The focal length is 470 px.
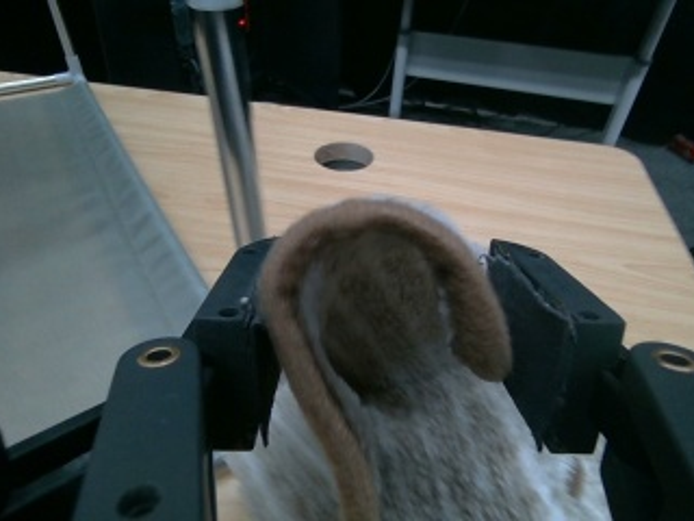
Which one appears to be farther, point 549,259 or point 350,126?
point 350,126

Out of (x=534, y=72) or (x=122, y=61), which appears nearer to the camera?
(x=122, y=61)

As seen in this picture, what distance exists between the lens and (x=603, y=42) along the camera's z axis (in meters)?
1.516

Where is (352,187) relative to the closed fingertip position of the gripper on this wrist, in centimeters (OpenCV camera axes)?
(-0.4, -6.2, 24.8)

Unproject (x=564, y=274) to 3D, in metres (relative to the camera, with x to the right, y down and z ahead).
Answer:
(0.041, 0.003, 0.089)

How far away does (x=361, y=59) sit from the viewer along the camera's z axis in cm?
176.2

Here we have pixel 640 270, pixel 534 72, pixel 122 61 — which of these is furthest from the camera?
pixel 534 72

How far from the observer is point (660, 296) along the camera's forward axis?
0.281 metres

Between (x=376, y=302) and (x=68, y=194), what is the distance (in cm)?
33.0

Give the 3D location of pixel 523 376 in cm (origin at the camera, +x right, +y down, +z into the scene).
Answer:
(3.3, 2.2, 8.8)

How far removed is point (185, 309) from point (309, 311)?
0.197 meters

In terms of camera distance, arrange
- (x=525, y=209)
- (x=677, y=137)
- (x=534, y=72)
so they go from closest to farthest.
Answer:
(x=525, y=209), (x=534, y=72), (x=677, y=137)

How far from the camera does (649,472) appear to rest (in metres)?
0.062

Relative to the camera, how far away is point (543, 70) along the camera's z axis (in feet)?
5.035

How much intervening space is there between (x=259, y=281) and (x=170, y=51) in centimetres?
162.2

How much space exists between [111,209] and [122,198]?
0.044ft

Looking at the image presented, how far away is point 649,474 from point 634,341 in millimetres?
224

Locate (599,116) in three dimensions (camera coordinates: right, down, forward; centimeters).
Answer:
(99.7, -56.9, 185.1)

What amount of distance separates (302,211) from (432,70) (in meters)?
1.462

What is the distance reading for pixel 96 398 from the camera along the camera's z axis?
0.217 m

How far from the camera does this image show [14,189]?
343mm

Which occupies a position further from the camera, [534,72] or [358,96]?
[358,96]

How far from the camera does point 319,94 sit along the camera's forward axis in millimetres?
1621

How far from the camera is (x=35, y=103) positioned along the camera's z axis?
46.0 cm

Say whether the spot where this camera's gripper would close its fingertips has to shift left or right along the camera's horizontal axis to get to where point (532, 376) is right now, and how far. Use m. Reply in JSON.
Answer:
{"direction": "right", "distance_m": 0.025}

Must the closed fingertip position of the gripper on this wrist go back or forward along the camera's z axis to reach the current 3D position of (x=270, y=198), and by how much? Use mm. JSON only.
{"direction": "forward", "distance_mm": 234}

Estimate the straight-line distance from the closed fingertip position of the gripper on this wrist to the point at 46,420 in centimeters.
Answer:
18.2
